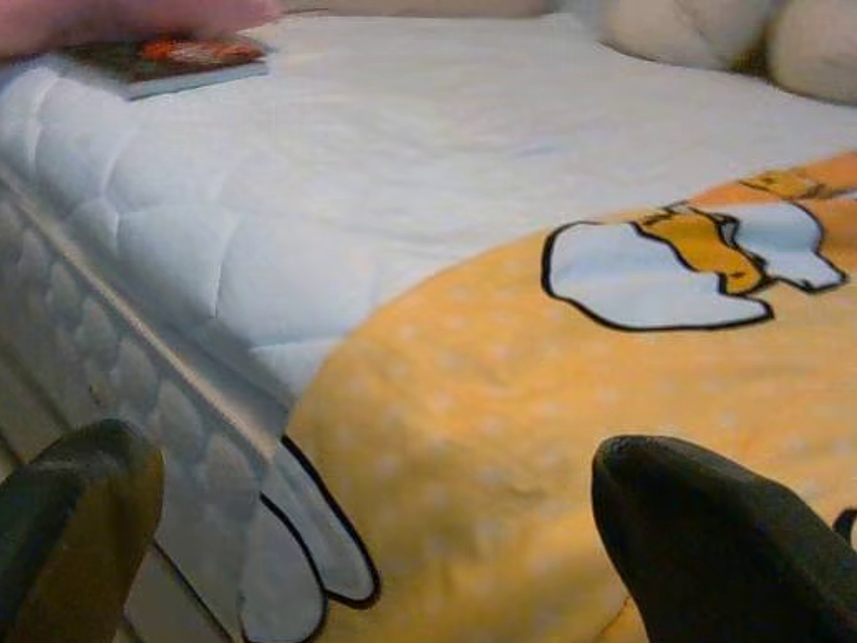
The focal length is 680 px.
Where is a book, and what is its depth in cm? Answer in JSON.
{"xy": [159, 65], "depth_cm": 71.4}
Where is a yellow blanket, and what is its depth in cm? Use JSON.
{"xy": [445, 633], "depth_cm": 28.5}
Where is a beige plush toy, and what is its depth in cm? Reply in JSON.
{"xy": [783, 29], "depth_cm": 106.2}
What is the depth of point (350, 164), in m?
0.566
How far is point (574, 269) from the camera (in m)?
0.410
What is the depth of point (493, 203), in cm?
52.7
